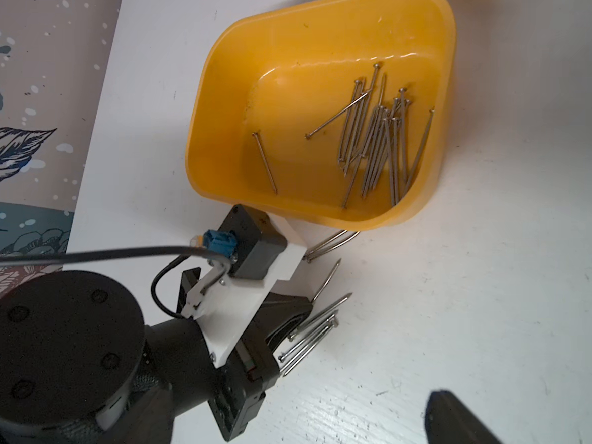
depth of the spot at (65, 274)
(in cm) 14
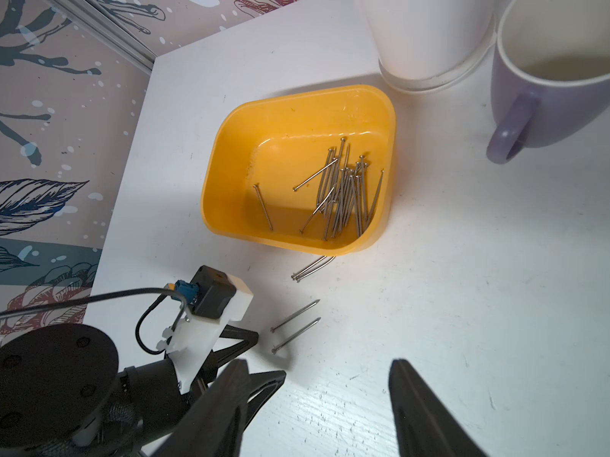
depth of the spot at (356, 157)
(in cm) 31
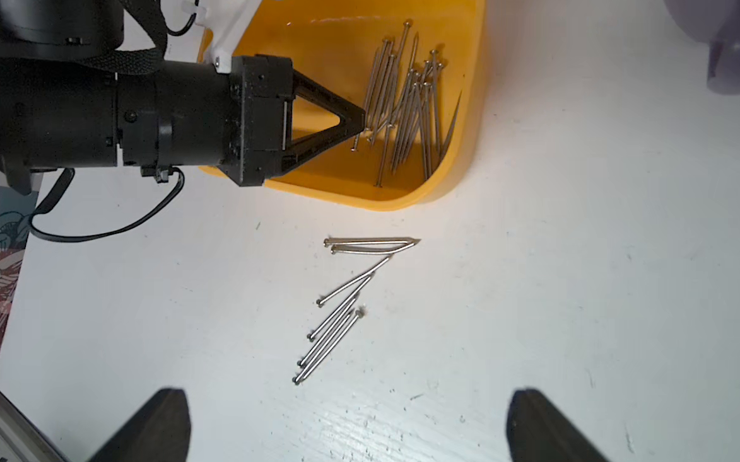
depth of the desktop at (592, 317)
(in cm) 26
